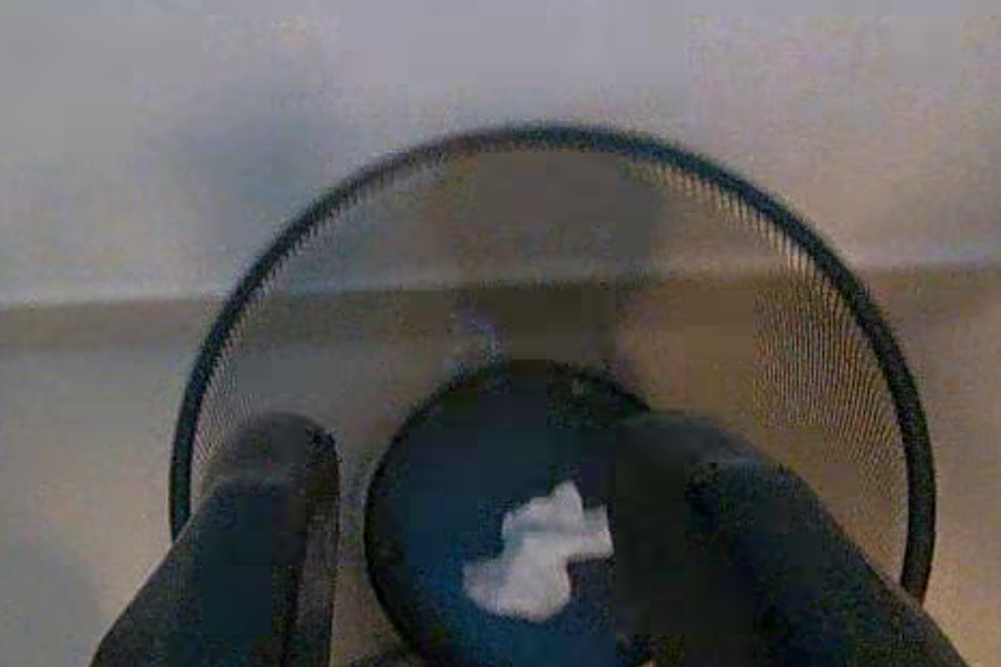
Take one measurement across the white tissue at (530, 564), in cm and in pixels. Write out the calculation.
Actual span ≈ 8.8 cm
Edges: (490, 611), (582, 506)
Span in the image = √((582 - 490)² + (611 - 506)²) = 140 px
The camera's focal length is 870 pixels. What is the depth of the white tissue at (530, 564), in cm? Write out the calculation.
Distance from the camera = focal length · actual span / span in the image = 870 · 8.8 / 140 = 54.7 cm
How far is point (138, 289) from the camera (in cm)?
50.2
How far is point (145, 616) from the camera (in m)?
0.065
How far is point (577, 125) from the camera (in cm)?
31.4
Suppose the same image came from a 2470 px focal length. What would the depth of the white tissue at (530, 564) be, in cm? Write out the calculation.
Distance from the camera = focal length · actual span / span in the image = 2470 · 8.8 / 140 = 155.3 cm
